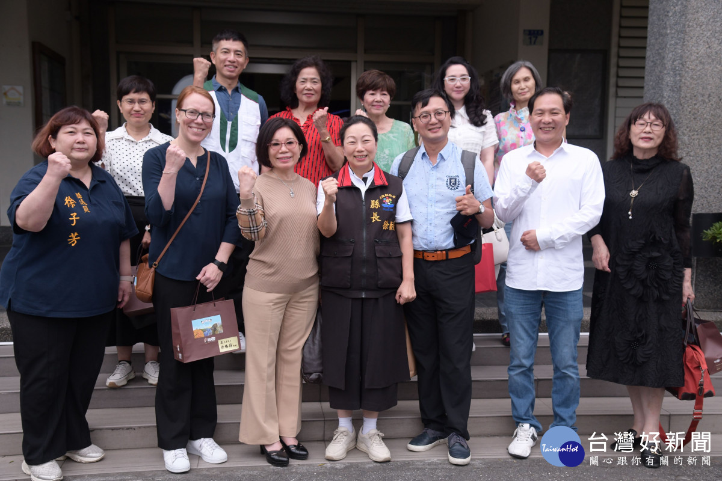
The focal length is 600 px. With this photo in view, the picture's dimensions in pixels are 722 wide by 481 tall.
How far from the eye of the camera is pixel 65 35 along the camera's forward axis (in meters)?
8.55

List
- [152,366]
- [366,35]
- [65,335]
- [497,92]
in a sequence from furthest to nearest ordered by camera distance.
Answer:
[366,35]
[497,92]
[152,366]
[65,335]

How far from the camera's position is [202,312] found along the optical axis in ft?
10.5

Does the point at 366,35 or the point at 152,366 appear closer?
the point at 152,366

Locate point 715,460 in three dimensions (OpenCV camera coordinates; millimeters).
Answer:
(2160, 1343, 3633)

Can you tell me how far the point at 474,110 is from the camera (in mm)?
3990

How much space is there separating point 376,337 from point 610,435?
182cm

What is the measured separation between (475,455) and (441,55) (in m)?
7.60

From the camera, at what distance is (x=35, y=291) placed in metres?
3.00

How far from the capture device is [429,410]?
363 cm

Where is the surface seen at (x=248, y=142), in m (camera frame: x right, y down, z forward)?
(-0.74, -0.65, 3.95)

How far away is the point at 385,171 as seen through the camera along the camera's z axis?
12.7 ft

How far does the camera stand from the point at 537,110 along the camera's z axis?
11.3 ft

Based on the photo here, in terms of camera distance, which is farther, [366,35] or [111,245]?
[366,35]

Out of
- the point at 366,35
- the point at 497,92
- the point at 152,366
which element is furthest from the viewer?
the point at 366,35

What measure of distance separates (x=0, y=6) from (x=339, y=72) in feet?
15.7

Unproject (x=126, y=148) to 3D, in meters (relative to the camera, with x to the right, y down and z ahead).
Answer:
(-1.48, -0.58, 3.77)

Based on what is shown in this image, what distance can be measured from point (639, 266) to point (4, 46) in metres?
7.43

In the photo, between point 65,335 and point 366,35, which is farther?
point 366,35

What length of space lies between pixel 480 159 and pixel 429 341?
1.35 metres

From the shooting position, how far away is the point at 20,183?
9.79ft

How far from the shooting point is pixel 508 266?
3.60 meters

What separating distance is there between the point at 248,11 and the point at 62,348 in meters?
7.45
